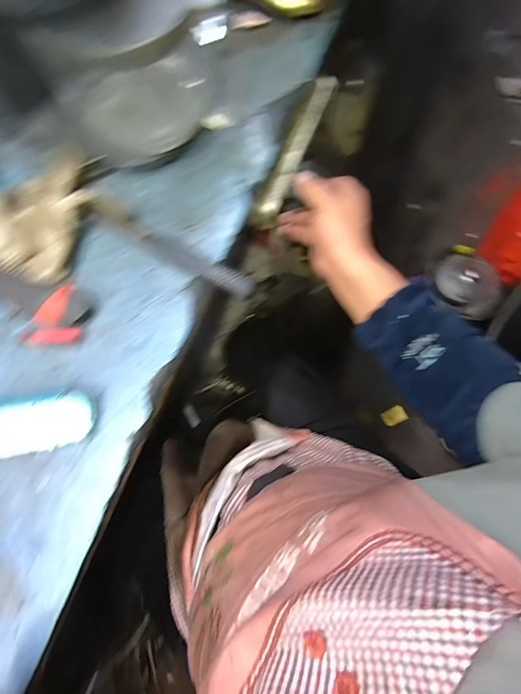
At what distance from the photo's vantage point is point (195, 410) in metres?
1.117

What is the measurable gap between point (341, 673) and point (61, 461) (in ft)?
0.928

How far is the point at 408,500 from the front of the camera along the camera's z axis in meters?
0.276

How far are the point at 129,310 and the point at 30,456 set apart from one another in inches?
6.60

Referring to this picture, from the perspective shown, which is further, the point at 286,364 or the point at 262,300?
the point at 262,300

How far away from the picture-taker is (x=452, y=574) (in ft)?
0.688

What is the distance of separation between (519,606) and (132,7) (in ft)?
1.628

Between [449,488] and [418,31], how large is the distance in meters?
1.693

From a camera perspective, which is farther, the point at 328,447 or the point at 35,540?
the point at 328,447

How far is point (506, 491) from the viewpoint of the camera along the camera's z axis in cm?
24.4

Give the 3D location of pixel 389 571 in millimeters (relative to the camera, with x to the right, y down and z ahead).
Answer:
(86, 149, 231)

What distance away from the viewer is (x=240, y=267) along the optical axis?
0.737 meters

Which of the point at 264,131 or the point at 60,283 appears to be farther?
the point at 264,131

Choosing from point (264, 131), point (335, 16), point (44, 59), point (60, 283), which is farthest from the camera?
point (335, 16)

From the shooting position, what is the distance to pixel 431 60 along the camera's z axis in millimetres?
1360

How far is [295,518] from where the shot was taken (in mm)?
364

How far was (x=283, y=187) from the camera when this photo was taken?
1.437 feet

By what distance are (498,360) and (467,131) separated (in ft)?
4.810

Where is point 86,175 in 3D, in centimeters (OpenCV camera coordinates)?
(-18.6, -18.3, 37.4)

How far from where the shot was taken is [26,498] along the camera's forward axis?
0.328 meters

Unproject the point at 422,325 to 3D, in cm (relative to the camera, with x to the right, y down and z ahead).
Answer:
(17.8, -2.4, 38.5)

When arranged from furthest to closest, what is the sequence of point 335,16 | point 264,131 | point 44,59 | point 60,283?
point 335,16
point 264,131
point 60,283
point 44,59
